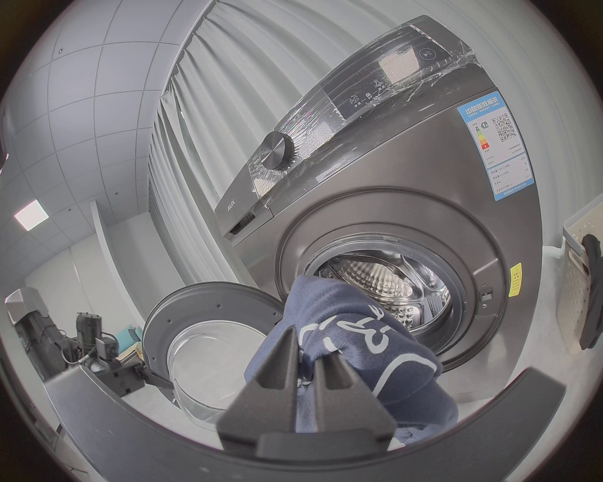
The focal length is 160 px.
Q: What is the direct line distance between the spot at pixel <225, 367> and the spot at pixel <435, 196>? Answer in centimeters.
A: 53 cm.
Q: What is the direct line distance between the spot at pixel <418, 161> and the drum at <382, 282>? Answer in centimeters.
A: 52 cm.
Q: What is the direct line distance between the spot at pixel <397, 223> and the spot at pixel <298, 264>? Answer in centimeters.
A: 21 cm.
